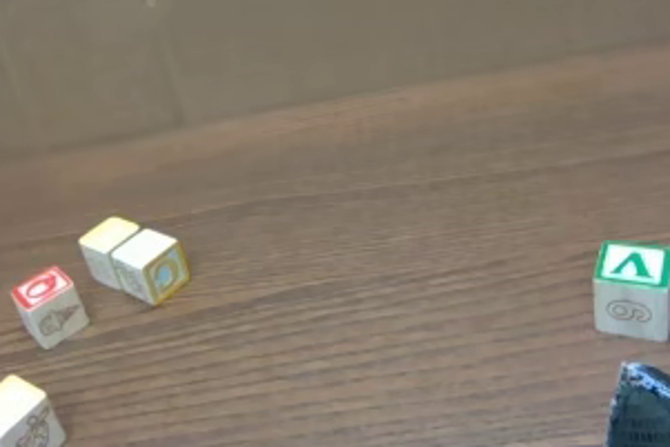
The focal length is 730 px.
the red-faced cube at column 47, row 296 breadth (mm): 32
